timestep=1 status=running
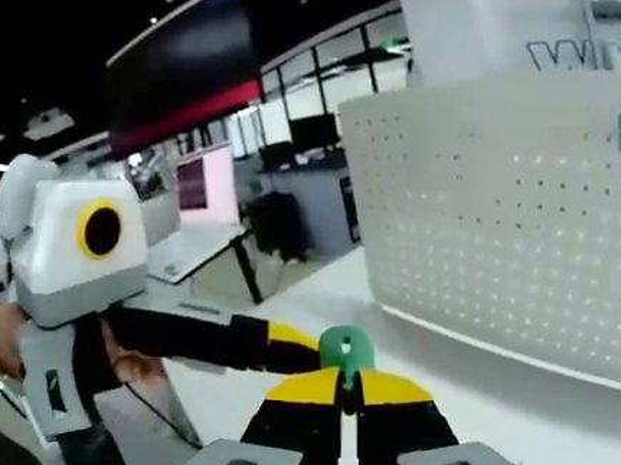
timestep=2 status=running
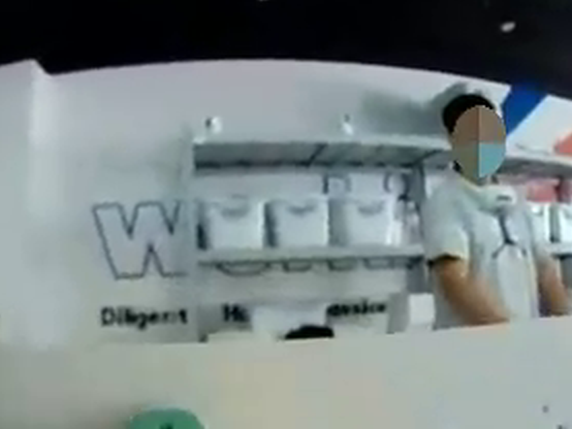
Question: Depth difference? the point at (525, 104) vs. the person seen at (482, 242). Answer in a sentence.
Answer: Relative to the camera, the point at (525, 104) is deeper than the person seen at (482, 242) by 2.066 m.

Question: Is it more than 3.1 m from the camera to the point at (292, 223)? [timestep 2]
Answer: no

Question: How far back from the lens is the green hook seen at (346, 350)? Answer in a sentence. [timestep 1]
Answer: The camera is separated from the green hook seen at (346, 350) by 0.122 m.

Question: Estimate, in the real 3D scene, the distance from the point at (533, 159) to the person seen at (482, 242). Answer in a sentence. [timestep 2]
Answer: distance from the point at (533, 159) to the person seen at (482, 242) is roughly 1.817 m

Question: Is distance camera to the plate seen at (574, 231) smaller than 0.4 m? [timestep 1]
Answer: yes

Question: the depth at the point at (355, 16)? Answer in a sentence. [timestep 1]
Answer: The camera sees the point at (355, 16) at a depth of 3.275 m.

